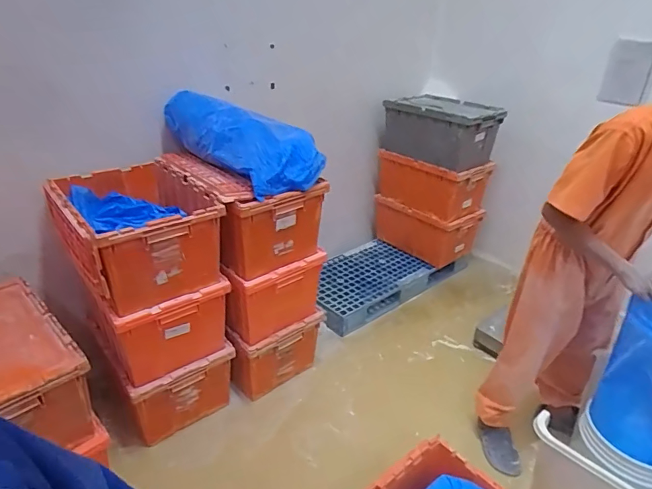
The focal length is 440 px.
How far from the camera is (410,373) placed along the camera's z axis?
2253 millimetres

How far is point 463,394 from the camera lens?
6.719 feet

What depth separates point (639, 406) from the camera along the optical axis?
4.217 ft

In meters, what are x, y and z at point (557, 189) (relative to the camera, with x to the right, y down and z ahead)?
(0.663, -0.158, 1.260)

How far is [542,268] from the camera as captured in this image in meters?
1.493

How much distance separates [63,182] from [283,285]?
0.944 m

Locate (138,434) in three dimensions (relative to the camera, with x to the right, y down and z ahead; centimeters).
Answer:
(-74.5, 75.5, 174.5)

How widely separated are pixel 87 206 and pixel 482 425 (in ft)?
6.092

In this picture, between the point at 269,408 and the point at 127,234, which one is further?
the point at 269,408

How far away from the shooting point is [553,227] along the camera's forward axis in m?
1.418

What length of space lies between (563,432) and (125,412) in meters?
1.806

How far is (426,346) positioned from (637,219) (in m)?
1.388

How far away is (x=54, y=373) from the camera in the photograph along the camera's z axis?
4.006ft

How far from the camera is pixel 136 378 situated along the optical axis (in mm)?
1577

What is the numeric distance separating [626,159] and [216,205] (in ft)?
4.002

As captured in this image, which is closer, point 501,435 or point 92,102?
point 92,102

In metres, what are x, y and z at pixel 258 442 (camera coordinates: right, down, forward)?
(-0.282, 0.833, 1.848)

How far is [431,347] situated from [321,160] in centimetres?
128.3

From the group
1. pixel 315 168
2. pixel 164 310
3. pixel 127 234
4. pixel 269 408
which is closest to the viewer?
pixel 127 234

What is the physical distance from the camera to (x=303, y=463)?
5.645 ft

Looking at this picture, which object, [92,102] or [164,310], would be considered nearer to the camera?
[92,102]

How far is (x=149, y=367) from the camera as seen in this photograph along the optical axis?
1597 mm

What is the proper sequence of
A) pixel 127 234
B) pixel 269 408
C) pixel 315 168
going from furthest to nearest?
pixel 269 408 → pixel 315 168 → pixel 127 234
